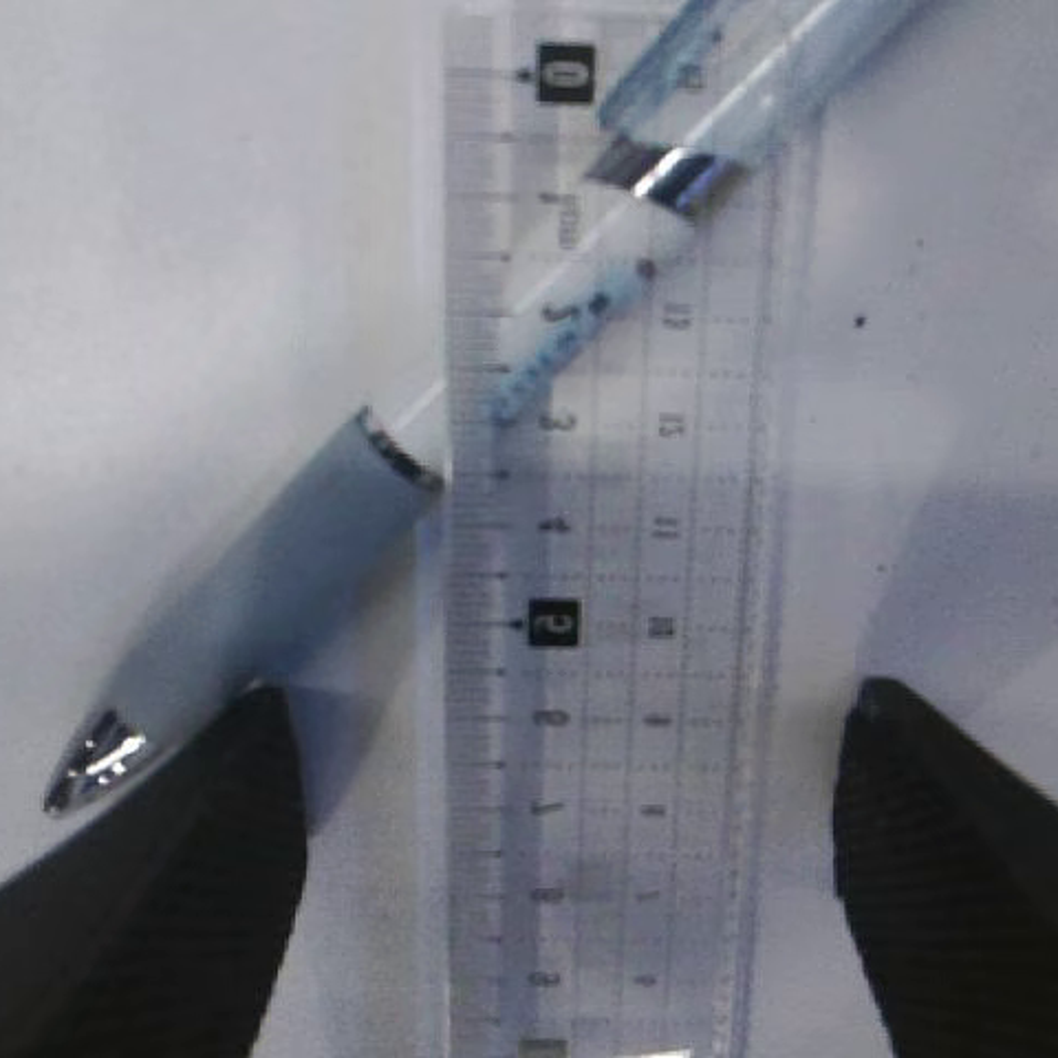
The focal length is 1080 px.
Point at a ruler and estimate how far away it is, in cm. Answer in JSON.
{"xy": [607, 682], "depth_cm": 11.0}
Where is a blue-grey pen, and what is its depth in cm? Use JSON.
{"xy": [735, 71], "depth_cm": 9.6}
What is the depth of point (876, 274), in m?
0.111
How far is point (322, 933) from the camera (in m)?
0.128
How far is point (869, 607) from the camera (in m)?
0.120
